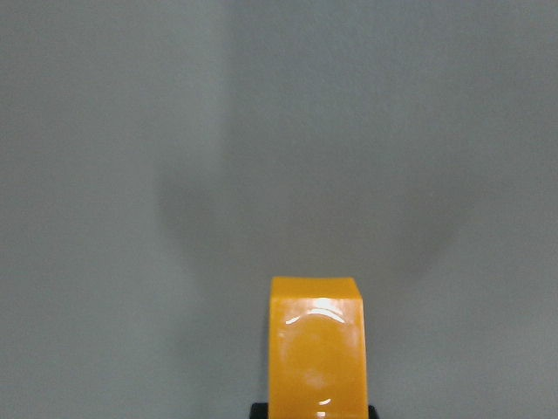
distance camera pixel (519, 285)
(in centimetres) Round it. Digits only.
19
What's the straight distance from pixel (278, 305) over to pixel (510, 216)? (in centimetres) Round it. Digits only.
12
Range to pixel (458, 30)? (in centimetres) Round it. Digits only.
18
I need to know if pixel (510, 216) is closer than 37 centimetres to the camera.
Yes
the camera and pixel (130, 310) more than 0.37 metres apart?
No
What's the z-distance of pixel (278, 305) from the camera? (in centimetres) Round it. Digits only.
13
